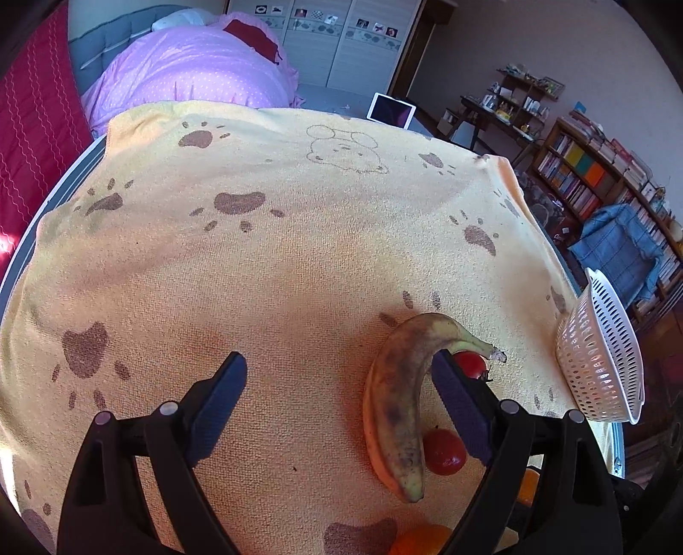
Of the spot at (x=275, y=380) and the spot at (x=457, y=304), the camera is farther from the spot at (x=457, y=304).
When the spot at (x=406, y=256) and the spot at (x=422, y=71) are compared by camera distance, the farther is the spot at (x=422, y=71).
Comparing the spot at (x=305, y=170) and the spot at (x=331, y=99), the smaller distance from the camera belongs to the spot at (x=305, y=170).
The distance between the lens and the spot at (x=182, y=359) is 4.9 in.
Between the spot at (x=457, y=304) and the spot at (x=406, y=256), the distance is 2.3 in.
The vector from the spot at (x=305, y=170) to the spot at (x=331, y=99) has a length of 73.0 in.
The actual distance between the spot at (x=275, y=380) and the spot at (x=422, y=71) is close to 221.0 in.
